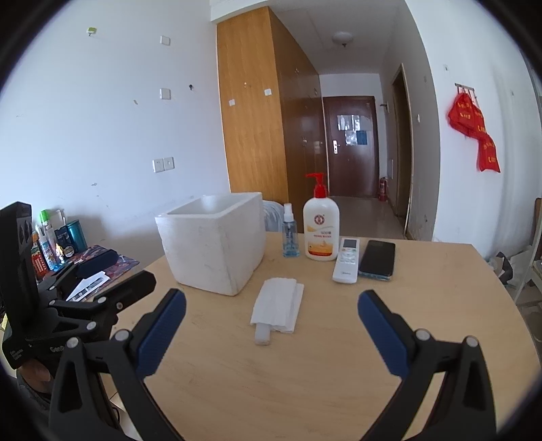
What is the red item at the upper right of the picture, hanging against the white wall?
A piece of red cloth

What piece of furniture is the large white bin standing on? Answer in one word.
Table

If you measured from the camera, how much farther would pixel (305,87) be than pixel (243,333)?
193.9 cm

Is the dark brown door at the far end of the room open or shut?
The dark brown door is shut.

Let me know the depth of the worktop located at (423,288).
31.7 cm

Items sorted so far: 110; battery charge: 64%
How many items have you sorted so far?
110 items

How much distance lies between the point located at (262,333) and the worktop located at (423,288), point to point?
31.6 cm

10 cm — is the point located at (262,333) closer than that to the camera?
no

